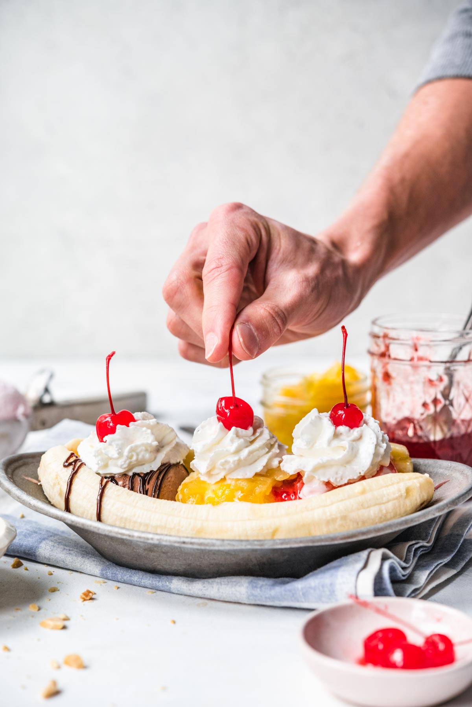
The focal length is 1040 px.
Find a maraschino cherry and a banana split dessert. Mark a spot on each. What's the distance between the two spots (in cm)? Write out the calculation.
Maraschino cherry: pixel (233, 403), depth ≈ 50.7 cm
Banana split dessert: pixel (236, 474), depth ≈ 48.9 cm
Difference across the image ≈ 3.2 cm
Depth difference = 50.7 − 48.9 = 1.8 cm
Distance = √(difference across the image² + depth difference²) = √(3.2² + 1.8²) = 3.7 cm
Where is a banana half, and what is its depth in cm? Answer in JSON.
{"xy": [236, 515], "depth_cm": 45.2}
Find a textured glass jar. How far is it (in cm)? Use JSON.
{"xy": [305, 396], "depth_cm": 70.8}
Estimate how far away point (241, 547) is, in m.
0.423
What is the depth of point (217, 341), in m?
0.530
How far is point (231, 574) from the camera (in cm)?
45.8
